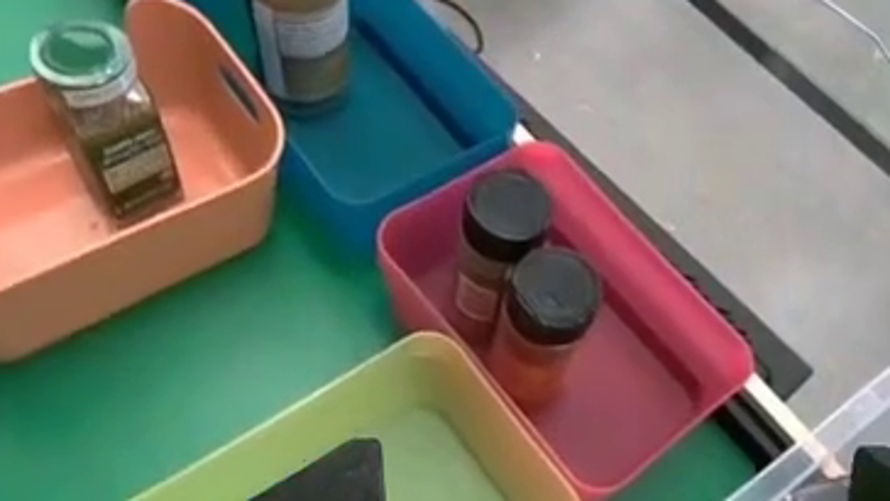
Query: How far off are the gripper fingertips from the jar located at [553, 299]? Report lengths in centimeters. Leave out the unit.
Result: 26.2
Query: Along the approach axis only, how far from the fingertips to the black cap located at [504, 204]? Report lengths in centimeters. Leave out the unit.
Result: 29.1
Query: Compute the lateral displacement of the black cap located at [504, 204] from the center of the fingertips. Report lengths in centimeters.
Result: left by 3.4
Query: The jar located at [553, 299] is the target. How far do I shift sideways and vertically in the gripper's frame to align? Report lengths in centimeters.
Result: left by 1.0 / down by 5.6
